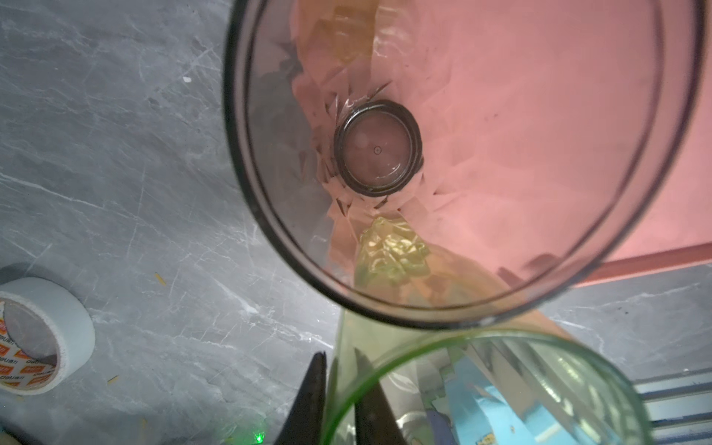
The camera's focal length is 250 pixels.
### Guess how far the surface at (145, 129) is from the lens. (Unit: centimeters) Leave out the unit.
18.7

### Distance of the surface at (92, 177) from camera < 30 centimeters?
Yes.

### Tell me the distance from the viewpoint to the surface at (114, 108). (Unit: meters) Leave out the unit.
0.184

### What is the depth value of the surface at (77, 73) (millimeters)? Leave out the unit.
180

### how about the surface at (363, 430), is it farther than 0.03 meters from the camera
Yes.

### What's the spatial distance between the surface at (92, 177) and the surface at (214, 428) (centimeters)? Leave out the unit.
23.8

